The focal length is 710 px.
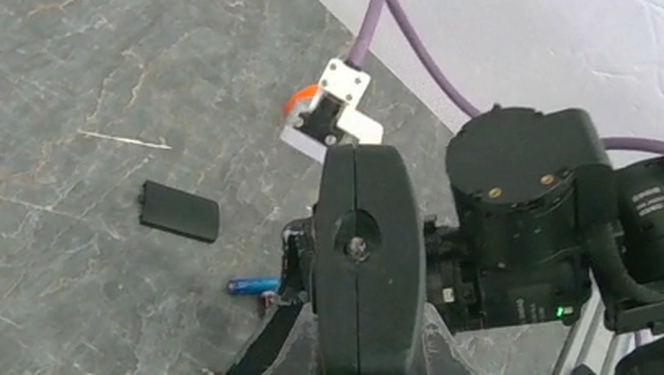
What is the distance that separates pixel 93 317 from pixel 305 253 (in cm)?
16.2

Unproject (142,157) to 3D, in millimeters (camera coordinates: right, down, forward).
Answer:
(-139, -22, 536)

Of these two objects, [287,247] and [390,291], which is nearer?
[390,291]

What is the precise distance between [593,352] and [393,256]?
673 mm

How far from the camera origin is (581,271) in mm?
327

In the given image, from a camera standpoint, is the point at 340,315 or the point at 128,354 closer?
the point at 340,315

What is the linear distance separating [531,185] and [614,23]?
0.514m

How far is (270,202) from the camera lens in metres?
0.579

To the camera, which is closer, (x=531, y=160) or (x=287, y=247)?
(x=531, y=160)

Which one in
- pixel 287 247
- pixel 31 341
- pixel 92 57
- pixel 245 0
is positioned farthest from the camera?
pixel 245 0

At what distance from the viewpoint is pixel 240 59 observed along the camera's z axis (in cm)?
68.1

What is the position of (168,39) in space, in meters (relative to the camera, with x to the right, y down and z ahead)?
(-0.142, -0.128, 0.638)

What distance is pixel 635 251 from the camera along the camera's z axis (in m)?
0.324

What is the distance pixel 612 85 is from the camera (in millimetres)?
748

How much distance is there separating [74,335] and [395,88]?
488 mm

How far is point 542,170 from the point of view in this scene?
290 mm

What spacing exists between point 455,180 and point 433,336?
0.613ft

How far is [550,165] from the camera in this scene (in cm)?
29.0

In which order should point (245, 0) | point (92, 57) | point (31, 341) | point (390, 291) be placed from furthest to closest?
1. point (245, 0)
2. point (92, 57)
3. point (31, 341)
4. point (390, 291)

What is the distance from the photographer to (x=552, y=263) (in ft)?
1.038

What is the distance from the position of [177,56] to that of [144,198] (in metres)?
0.173

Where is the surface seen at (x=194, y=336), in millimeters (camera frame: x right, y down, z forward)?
(-89, 98, 462)

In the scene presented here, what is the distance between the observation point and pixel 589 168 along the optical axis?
28.7 cm
